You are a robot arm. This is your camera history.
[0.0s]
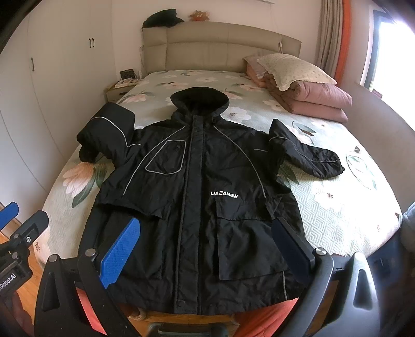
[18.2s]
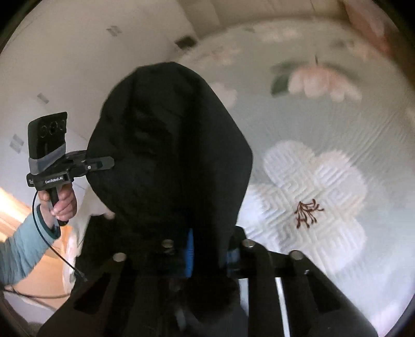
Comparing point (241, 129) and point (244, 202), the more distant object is point (241, 129).
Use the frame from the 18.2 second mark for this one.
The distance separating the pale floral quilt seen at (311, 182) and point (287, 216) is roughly 5.7 cm.
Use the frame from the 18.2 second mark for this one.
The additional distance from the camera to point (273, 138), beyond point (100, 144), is 5.0 cm.
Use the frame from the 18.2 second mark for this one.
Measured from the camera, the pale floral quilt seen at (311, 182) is 18.0 cm away.
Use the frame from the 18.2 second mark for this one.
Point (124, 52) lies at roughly 98.7 cm from the camera.
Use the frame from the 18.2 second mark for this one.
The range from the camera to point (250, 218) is 19.9 cm.
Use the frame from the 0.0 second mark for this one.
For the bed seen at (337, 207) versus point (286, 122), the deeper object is point (286, 122).
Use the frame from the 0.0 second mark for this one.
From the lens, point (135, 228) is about 10.3 cm away.
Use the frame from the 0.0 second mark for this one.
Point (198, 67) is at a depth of 149.8 cm.
